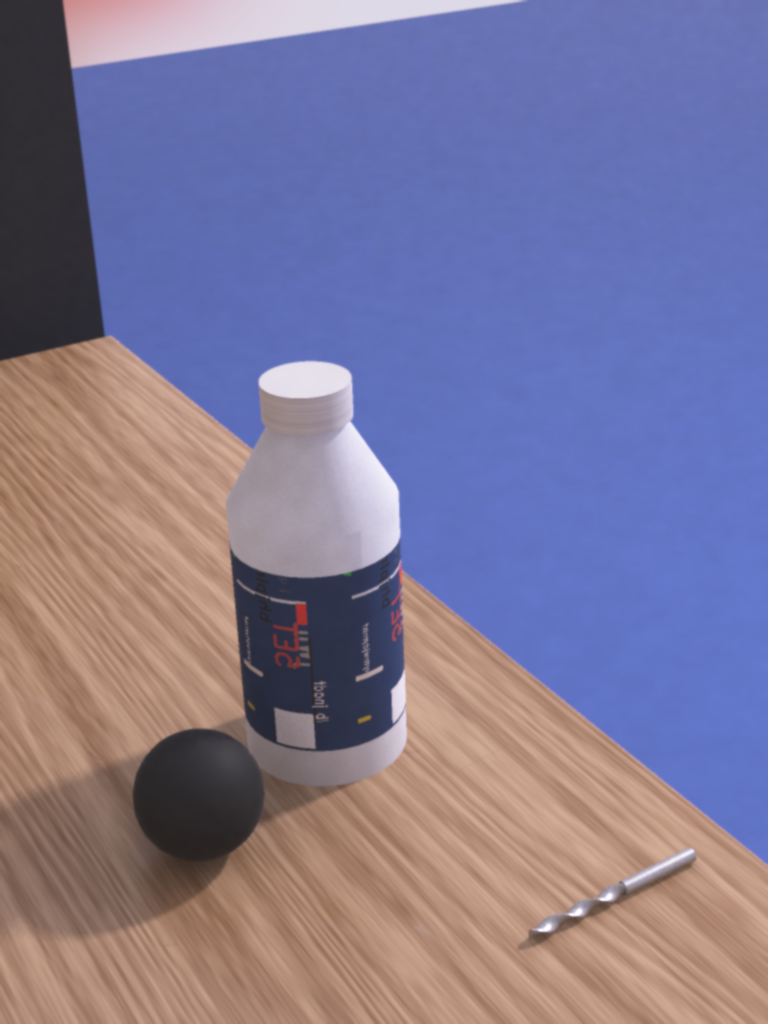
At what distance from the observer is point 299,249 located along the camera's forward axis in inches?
130.97

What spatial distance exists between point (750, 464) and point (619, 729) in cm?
71.7

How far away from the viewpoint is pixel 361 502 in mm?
511

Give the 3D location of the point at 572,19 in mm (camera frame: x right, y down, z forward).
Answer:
(645, -1684, 5407)

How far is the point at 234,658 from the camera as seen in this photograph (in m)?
0.63

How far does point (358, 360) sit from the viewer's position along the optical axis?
9.106 ft

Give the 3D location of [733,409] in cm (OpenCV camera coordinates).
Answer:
(56.1, -16.5, 254.0)

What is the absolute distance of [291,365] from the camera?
52.2 centimetres

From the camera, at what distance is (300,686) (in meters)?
0.53

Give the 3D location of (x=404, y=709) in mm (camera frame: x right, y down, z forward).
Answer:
(7, 71, 566)

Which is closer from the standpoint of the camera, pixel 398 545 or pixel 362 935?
pixel 362 935

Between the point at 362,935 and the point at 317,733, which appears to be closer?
the point at 362,935

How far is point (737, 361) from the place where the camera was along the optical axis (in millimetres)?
2714

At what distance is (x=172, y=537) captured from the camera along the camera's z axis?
716 millimetres

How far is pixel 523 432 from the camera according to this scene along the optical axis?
2490mm

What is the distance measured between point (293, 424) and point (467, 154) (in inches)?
139.75

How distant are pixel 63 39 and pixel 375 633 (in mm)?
517

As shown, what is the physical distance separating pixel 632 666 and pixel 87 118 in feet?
9.93

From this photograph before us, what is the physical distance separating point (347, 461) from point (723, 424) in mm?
2058

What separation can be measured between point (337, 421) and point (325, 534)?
1.43 inches

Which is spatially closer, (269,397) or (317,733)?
(269,397)
